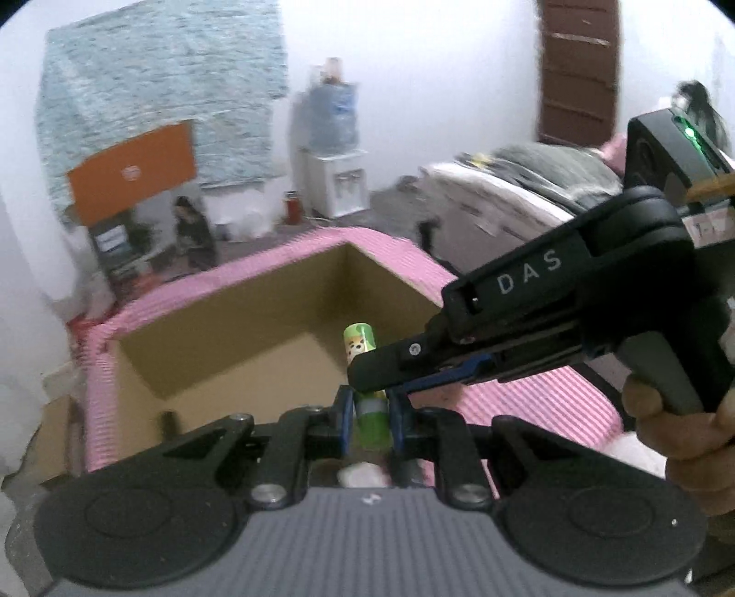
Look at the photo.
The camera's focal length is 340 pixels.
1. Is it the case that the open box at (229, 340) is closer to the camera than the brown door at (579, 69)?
yes
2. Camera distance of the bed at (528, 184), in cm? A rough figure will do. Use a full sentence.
The bed at (528, 184) lies at roughly 72 cm from the camera.
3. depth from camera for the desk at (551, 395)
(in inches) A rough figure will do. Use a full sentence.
The camera is separated from the desk at (551, 395) by 14 in.
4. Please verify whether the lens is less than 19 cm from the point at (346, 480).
no
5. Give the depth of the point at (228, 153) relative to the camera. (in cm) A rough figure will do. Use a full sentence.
In camera coordinates, the point at (228, 153) has a depth of 162 cm.
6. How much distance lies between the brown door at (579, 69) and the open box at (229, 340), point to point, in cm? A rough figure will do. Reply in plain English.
Straight-line distance, the brown door at (579, 69) to the open box at (229, 340): 318 cm.
